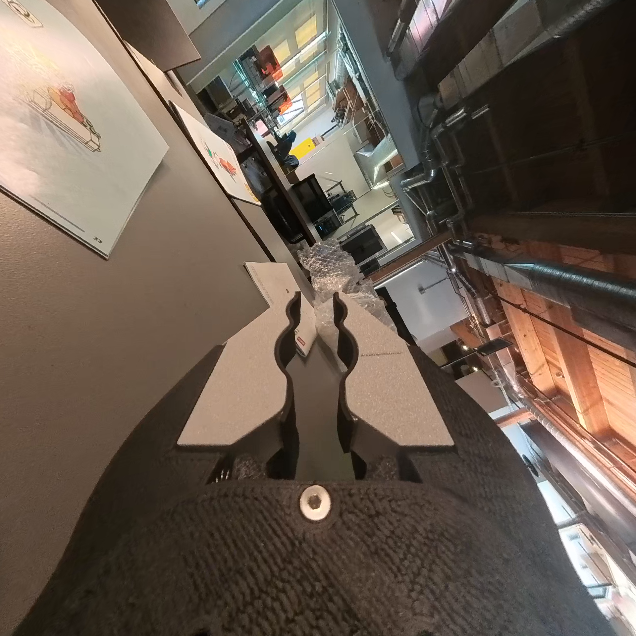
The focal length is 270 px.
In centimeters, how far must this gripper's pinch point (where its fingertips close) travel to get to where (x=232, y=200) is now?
30.5

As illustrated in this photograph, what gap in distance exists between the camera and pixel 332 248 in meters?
0.530

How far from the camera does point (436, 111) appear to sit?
3.732 m

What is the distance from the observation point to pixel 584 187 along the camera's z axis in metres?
2.953

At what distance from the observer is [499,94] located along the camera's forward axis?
3019 millimetres

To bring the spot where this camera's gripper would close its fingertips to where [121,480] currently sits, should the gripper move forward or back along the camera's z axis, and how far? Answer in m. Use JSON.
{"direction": "back", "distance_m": 0.096}

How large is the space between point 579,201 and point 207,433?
14.469ft

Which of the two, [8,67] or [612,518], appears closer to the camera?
[8,67]

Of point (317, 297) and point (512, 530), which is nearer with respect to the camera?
point (512, 530)

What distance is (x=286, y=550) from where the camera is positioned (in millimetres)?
44

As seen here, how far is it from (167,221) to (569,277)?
366.8 centimetres

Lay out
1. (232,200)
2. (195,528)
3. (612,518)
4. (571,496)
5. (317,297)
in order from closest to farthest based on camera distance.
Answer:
(195,528) → (232,200) → (317,297) → (612,518) → (571,496)

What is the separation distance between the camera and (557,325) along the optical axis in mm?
4092

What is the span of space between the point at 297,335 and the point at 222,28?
5.585 metres

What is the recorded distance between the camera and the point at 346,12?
3812 mm

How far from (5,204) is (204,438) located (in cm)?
12.7

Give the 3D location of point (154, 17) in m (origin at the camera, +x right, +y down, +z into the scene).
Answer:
(-0.234, -0.431, 0.382)

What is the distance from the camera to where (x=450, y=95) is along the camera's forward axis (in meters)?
3.223

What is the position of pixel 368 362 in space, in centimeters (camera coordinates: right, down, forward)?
(1.7, 1.5, 8.8)

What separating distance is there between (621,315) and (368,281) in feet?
9.768

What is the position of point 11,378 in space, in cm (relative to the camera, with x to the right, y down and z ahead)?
(-9.4, 1.8, 8.1)

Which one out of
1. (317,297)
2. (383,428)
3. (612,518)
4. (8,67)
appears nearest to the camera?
(383,428)

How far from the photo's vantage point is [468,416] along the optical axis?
7.0cm

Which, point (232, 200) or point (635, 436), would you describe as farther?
point (635, 436)

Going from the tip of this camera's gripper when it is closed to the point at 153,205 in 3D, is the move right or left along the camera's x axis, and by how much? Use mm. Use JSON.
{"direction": "left", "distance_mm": 121}

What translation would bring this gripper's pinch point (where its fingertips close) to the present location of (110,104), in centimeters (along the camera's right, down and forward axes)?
(-14.7, -13.8, 3.7)

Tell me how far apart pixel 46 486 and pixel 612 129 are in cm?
372.4
